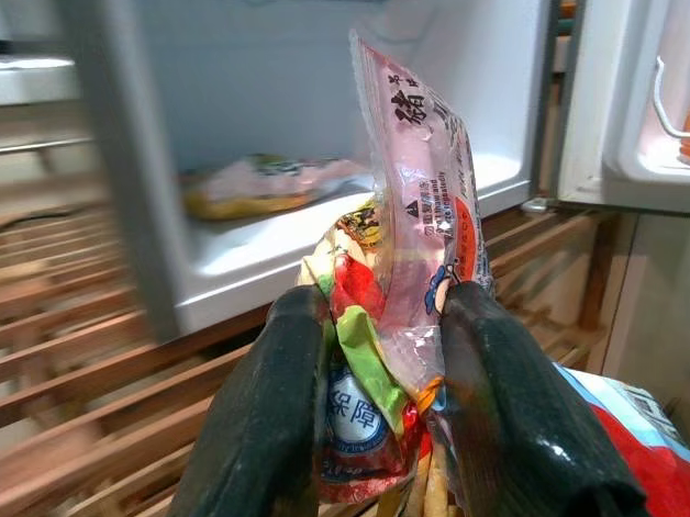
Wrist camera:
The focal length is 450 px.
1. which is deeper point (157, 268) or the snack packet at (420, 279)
Point (157, 268)
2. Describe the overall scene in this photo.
A black two-fingered gripper is holding a crumpled bunch of colourful plastic food packaging in front of an open, light-coloured fridge-like compartment. Another package lies inside the compartment. Wooden slats are visible beneath and to the left of it.
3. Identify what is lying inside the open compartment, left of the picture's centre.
It is a blurry plastic package with yellow and pinkish colouring.
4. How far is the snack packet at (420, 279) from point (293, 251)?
10.3 inches
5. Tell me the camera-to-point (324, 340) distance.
3.1 inches
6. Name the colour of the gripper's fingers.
The gripper's fingers are black.
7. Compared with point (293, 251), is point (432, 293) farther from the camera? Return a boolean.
False
